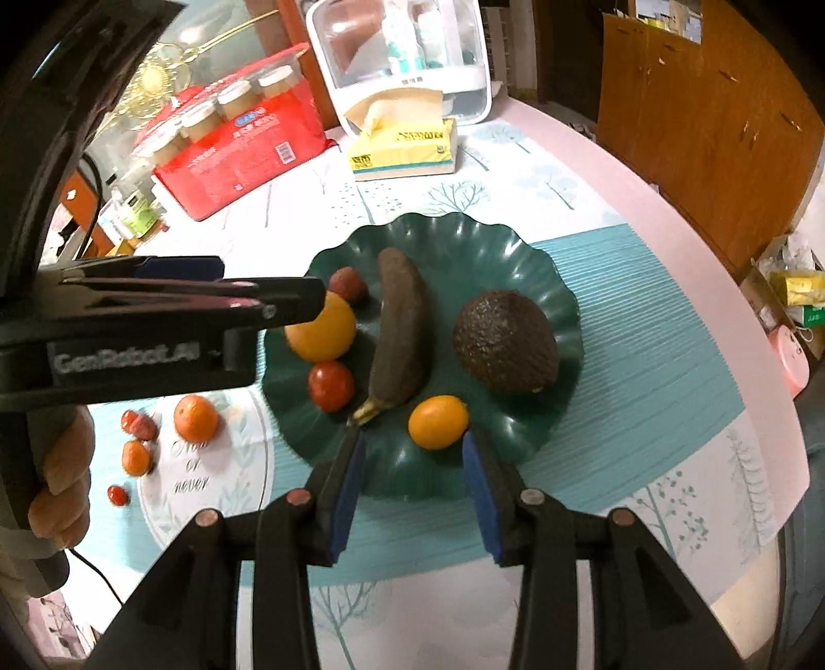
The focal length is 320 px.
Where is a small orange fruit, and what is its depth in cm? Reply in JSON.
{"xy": [196, 415], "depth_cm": 21.1}
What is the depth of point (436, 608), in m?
0.149
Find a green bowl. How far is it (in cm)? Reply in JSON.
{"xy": [462, 256], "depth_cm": 25.9}
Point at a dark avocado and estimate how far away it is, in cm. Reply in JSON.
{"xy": [502, 336], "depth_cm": 16.8}
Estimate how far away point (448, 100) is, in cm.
37.6
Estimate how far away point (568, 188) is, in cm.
30.1
